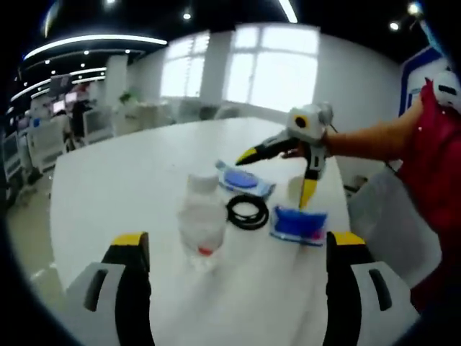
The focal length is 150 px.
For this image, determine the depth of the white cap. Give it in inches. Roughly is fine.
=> 6 in
